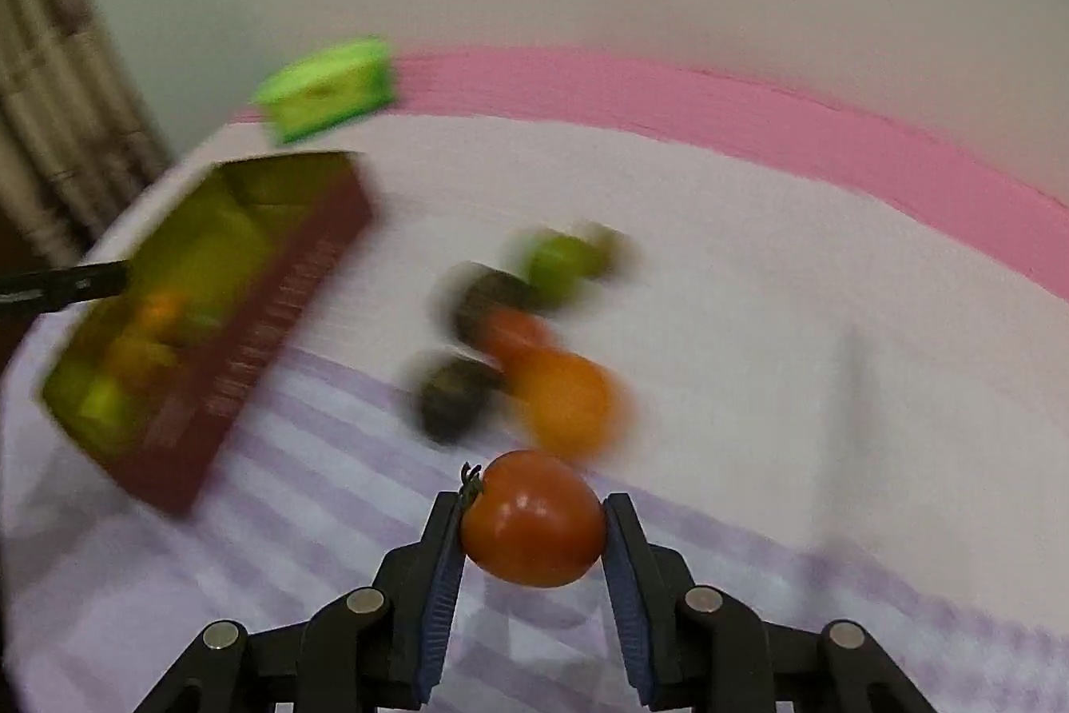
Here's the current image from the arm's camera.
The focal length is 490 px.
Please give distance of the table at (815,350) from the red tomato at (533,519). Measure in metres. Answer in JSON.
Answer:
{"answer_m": 0.175}
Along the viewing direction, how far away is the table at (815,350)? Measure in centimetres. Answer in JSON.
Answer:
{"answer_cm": 20.4}
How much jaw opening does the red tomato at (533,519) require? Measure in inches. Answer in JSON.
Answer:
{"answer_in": 1.2}
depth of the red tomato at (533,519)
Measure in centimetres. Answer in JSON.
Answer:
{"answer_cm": 9.9}
